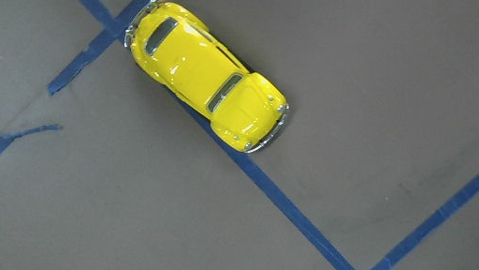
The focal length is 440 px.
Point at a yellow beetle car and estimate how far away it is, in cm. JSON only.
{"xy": [172, 45], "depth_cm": 25.7}
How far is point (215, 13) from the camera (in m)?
0.288
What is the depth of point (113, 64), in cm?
29.3
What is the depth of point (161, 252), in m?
0.313
